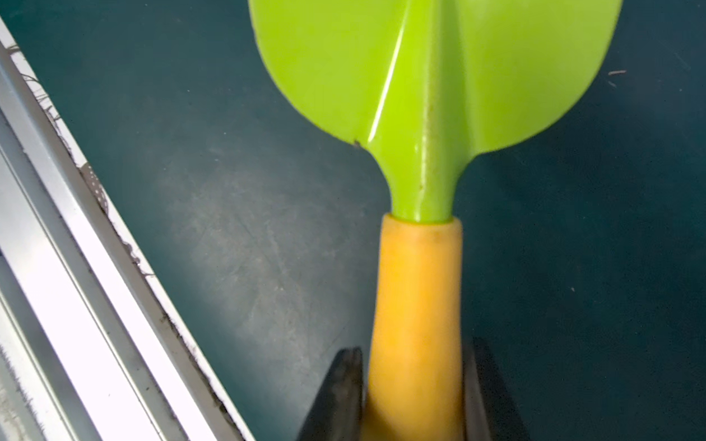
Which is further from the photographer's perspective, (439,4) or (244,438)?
(244,438)

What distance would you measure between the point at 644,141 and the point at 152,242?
0.232m

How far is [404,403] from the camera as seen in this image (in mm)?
78

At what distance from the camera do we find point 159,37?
0.188 m

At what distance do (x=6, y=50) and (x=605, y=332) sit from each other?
1.019ft

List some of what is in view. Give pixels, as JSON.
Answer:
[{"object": "yellow handle", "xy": [415, 309]}]

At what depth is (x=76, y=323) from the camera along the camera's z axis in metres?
0.186

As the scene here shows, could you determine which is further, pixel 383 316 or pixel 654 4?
pixel 654 4

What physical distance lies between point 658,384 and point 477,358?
129mm

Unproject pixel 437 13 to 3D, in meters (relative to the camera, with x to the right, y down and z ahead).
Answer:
(0.018, -0.041, 0.074)

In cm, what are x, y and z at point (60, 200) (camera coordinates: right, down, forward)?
(-13.5, -1.1, 18.9)

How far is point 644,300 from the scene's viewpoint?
160mm

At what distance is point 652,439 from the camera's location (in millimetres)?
159

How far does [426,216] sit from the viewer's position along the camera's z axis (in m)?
0.081

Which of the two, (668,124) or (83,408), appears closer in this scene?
(668,124)

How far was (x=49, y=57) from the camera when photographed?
19.3 cm

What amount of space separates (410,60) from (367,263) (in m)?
0.107

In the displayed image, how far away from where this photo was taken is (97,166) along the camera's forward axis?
0.188 metres
